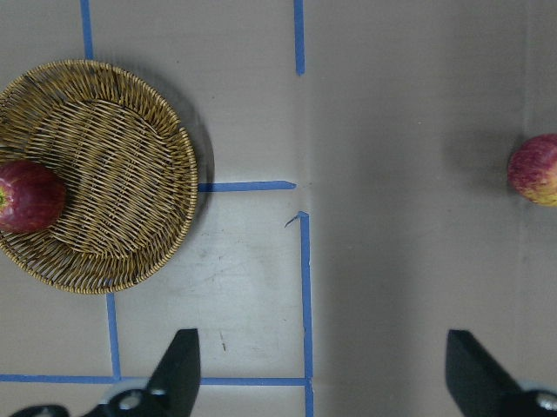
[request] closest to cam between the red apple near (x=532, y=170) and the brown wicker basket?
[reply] the red apple
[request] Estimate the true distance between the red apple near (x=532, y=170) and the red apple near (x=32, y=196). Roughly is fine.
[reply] 49cm
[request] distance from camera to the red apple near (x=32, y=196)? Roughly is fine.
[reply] 41cm
